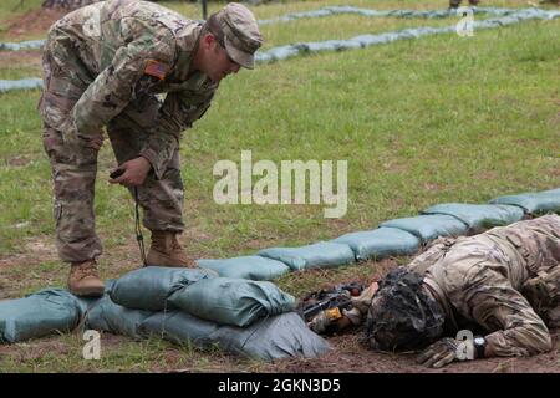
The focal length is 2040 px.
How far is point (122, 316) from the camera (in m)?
9.48
